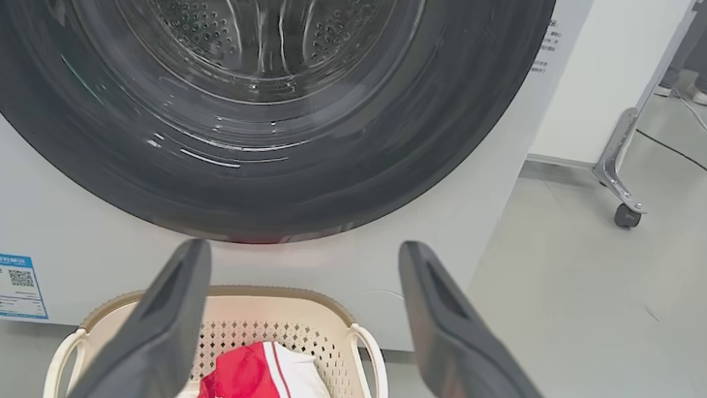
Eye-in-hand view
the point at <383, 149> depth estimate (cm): 43.3
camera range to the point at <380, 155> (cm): 43.4
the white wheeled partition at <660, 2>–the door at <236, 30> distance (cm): 94.1
